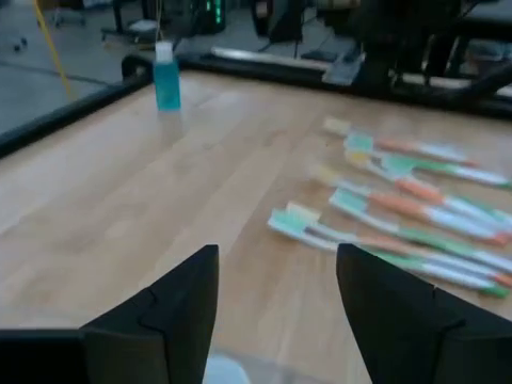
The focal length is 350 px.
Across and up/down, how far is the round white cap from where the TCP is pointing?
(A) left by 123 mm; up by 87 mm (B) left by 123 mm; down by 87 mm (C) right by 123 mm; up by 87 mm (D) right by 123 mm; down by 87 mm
(A)
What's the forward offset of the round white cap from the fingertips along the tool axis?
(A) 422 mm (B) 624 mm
(A)
